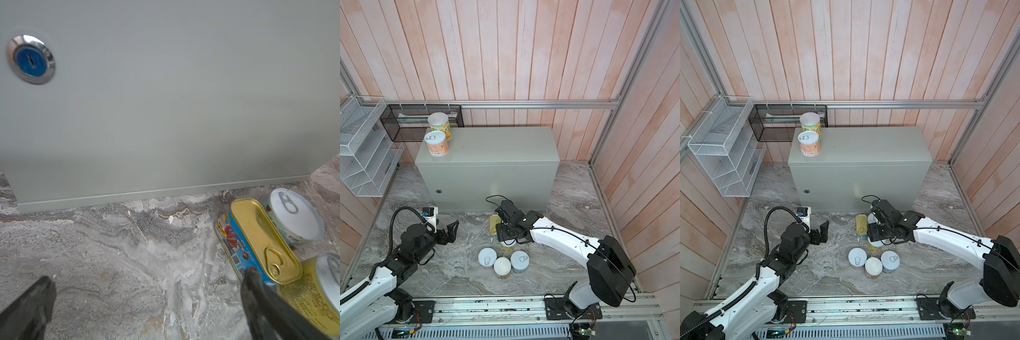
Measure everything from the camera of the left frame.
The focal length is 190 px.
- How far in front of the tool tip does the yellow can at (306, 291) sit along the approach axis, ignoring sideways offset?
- 7.3 cm
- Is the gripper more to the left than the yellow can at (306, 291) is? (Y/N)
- Y
